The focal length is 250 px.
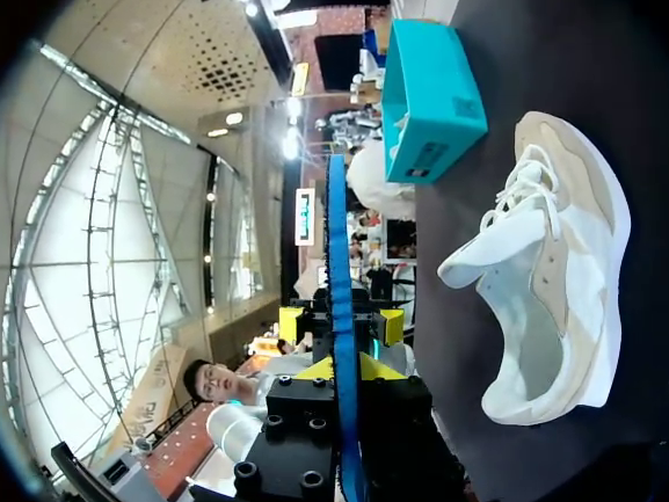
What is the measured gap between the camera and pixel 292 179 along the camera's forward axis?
713.3 cm

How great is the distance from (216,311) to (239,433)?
665.1 cm

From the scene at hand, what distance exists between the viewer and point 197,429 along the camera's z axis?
2378 millimetres

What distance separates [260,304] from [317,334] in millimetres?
7579

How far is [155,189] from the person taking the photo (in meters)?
4.332

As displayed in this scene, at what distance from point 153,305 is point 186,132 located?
4453 mm

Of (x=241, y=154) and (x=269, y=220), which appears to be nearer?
(x=241, y=154)

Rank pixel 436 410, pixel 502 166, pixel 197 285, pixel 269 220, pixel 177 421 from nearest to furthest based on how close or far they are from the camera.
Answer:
pixel 502 166
pixel 436 410
pixel 177 421
pixel 197 285
pixel 269 220

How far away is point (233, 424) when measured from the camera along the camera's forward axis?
14.80 inches

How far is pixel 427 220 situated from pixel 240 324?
690.9cm

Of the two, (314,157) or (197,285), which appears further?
(314,157)

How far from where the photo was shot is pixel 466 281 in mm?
165

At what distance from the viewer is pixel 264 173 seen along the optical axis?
6.570 metres

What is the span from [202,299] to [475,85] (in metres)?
6.756

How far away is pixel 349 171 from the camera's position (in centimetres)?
128.0

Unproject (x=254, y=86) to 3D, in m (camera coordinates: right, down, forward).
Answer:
(-2.250, -4.517, 5.328)

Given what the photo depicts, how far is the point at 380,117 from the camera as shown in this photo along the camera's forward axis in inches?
166.21

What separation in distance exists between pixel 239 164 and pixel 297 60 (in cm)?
332.5

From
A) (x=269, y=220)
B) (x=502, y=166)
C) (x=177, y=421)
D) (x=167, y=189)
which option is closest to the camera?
(x=502, y=166)

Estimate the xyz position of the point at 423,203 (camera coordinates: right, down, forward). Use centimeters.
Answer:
(29.8, -16.3, 77.3)

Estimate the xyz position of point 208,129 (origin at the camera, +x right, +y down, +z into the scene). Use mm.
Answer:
(-3682, -3537, 5747)

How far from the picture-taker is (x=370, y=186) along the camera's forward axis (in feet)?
3.889

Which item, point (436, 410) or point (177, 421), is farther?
point (177, 421)
